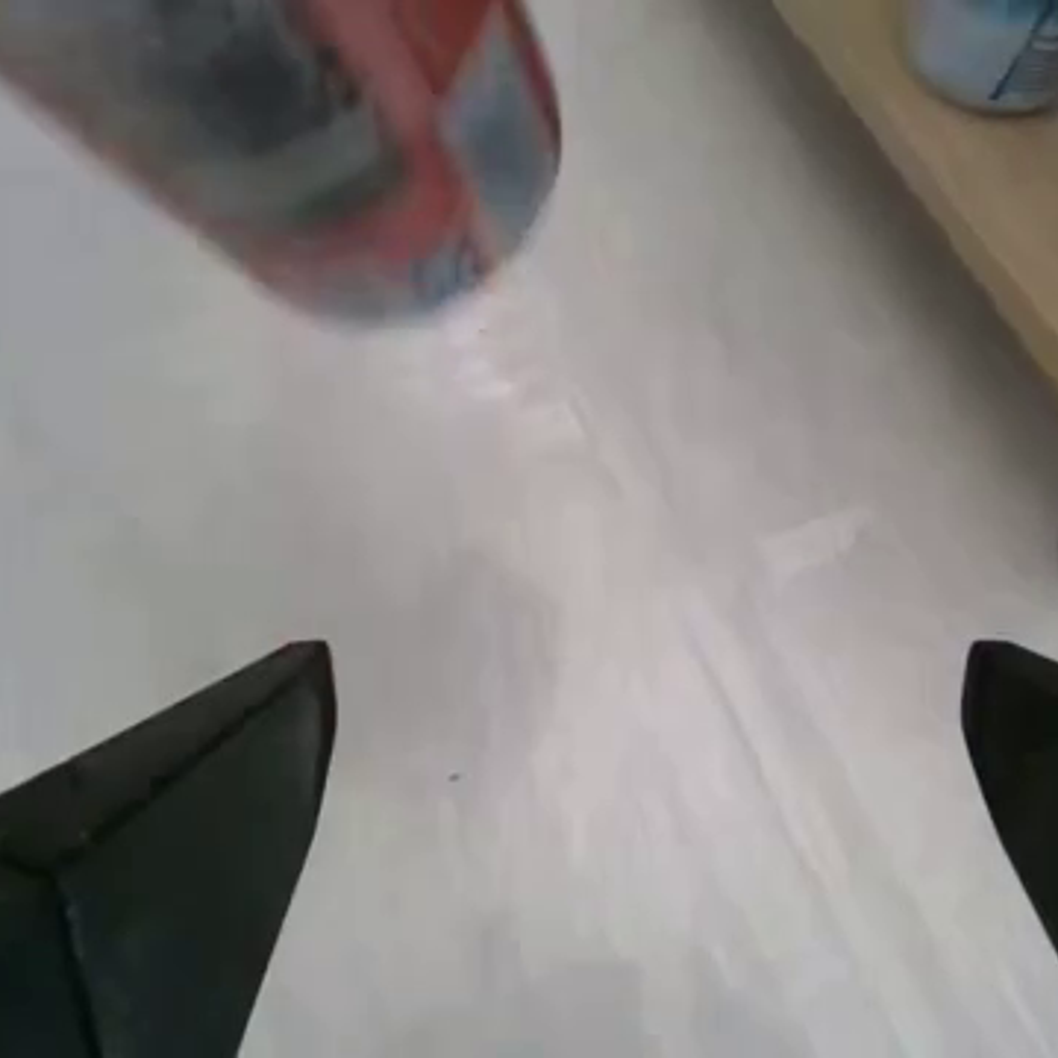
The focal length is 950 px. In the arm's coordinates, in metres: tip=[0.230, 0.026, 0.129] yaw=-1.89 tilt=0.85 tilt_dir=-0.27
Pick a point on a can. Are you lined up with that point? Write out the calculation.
Can: at (1000, 54)
Where the gripper would land if lowered vertically: (643, 863)
Offset right in the picture ≈ 0.108 m
Offset up in the picture ≈ 0.208 m
Picture right, in the arm's axes = (cos(yaw), sin(yaw)) = (cos(-1.89), sin(-1.89)) = (-0.314, -0.949)
Picture up, in the arm's axes = (-sin(yaw), cos(yaw)) = (0.949, -0.314)
Move = offset right * picture right + offset up * picture up = 0.108 * (-0.314, -0.949) + 0.208 * (0.949, -0.314) = (0.163, -0.168) m
Target = tip + move = (0.230, 0.026) + (0.163, -0.168) = (0.393, -0.142) m
Length of the move = sqrt(0.163^2 + (-0.168)^2) = 0.234 m
Lined up (within 0.02 m)? 0.234 >= 0.02, so no
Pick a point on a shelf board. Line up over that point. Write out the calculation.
Shelf board: at (1015, 177)
Where the gripper would land if lowered vertically: (643, 863)
Offset right in the picture ≈ 0.113 m
Offset up in the picture ≈ 0.183 m
Picture right, in the arm's axes = (cos(yaw), sin(yaw)) = (cos(-1.89), sin(-1.89)) = (-0.314, -0.949)
Picture up, in the arm's axes = (-sin(yaw), cos(yaw)) = (0.949, -0.314)
Move = offset right * picture right + offset up * picture up = 0.113 * (-0.314, -0.949) + 0.183 * (0.949, -0.314) = (0.138, -0.165) m
Target = tip + move = (0.230, 0.026) + (0.138, -0.165) = (0.368, -0.139) m
Length of the move = sqrt(0.138^2 + (-0.165)^2) = 0.215 m
Already lined up (within 0.02 m)? 0.215 >= 0.02, so no
